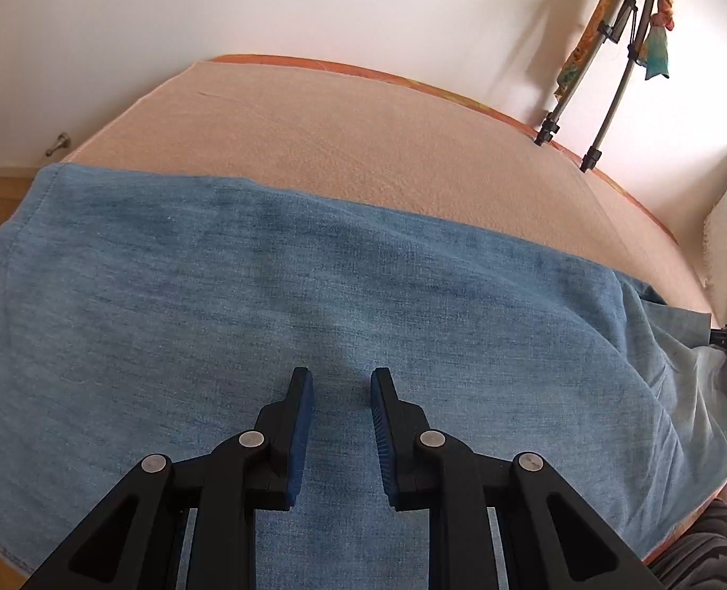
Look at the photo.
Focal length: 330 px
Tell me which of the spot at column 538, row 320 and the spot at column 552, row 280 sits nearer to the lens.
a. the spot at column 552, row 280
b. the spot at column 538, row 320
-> b.
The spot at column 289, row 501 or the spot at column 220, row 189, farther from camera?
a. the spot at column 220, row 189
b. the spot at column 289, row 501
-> a.
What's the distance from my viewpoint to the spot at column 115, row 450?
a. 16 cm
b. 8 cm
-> b.
